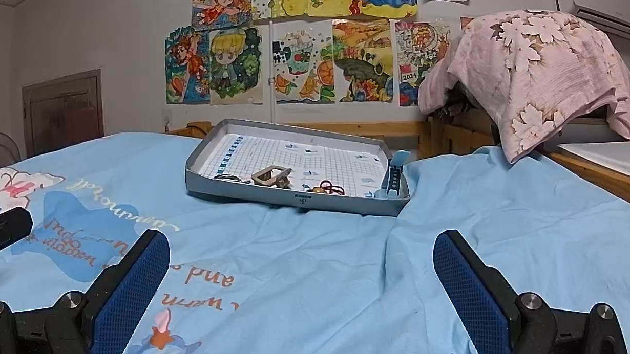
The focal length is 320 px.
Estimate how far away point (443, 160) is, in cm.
58.7
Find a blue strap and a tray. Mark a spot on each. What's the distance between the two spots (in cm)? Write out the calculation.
Blue strap: at (394, 179), depth ≈ 46.7 cm
Tray: at (296, 200), depth ≈ 45.7 cm
Offset in the image plane ≈ 15.3 cm
Depth offset = 46.7 − 45.7 = 1.0 cm
Total distance = √(offset in the image plane² + depth offset²) = √(15.3² + 1.0²) = 15.3 cm
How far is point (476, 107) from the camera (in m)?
0.903
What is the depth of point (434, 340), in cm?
18.1
